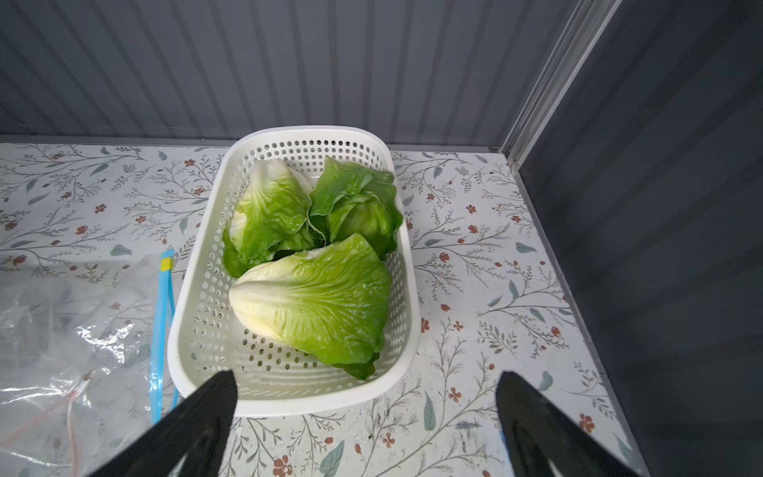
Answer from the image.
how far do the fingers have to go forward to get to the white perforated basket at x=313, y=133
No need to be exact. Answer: 37 centimeters
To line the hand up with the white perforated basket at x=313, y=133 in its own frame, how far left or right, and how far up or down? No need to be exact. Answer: left: 9 centimeters and up: 3 centimeters
